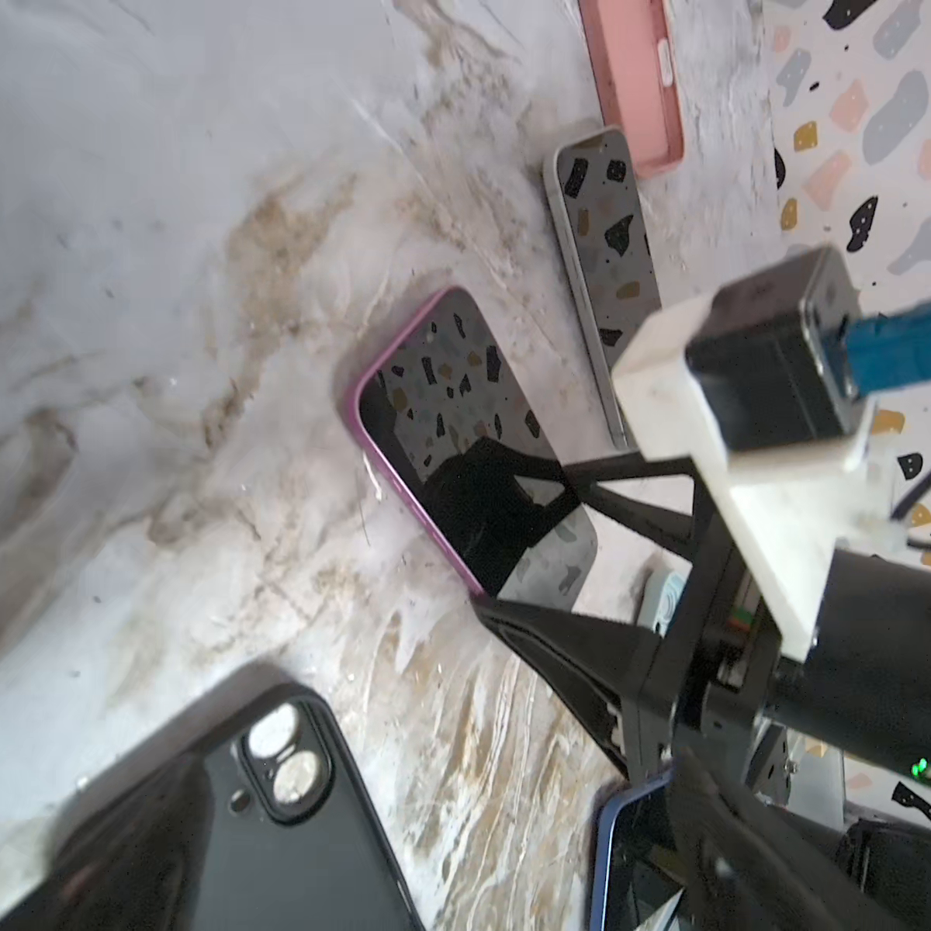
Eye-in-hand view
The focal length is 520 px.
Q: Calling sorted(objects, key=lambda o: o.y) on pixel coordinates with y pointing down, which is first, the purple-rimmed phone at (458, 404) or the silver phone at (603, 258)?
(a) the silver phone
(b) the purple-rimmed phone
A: (a)
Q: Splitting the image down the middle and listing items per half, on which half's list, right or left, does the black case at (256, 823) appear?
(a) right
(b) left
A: (b)
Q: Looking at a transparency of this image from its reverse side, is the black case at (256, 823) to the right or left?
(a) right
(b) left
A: (a)
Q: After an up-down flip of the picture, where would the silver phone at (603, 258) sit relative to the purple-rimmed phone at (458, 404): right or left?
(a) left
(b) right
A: (b)
